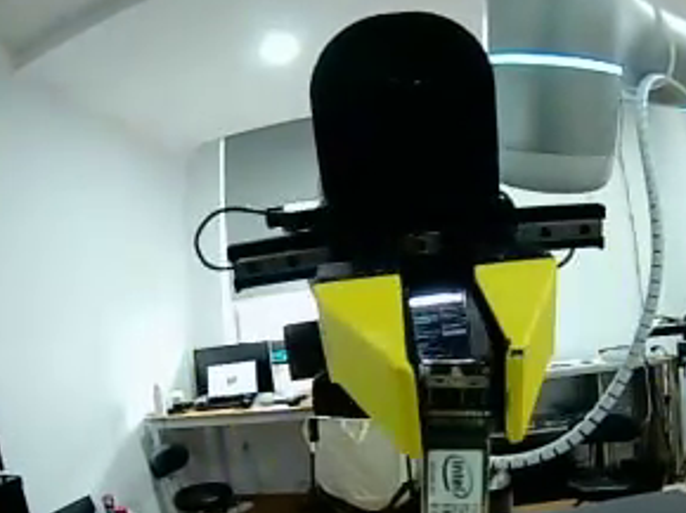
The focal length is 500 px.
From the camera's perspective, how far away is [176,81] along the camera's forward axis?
2.591 metres

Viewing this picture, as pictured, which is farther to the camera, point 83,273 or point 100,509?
point 83,273

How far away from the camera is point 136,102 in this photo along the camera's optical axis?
272.8cm

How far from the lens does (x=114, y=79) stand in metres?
2.392

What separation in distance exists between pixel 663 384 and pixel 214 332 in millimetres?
2884

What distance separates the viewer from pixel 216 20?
2088 millimetres

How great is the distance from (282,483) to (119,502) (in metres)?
1.173

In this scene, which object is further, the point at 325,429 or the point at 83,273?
the point at 83,273

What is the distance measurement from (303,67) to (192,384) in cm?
213.7

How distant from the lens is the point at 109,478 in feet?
7.428

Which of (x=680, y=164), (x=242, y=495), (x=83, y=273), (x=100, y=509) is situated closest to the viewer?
(x=100, y=509)

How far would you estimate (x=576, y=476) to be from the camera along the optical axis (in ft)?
5.675

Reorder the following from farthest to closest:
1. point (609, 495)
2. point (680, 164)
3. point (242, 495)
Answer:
point (242, 495)
point (680, 164)
point (609, 495)

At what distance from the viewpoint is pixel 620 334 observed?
2618 mm

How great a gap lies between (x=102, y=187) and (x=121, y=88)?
0.573 m

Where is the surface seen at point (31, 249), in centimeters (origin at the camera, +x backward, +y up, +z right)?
(-210.5, 11.7, -153.6)

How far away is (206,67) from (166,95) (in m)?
0.376

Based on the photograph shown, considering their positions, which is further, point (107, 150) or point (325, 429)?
point (107, 150)

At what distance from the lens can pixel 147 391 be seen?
277.3 cm

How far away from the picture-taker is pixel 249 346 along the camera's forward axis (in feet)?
10.348

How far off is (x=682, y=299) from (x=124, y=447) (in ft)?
11.241

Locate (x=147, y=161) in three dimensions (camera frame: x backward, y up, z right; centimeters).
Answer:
(-313.8, 67.0, -132.0)

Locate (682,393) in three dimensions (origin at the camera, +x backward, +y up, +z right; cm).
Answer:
(-216.6, -69.3, 182.9)
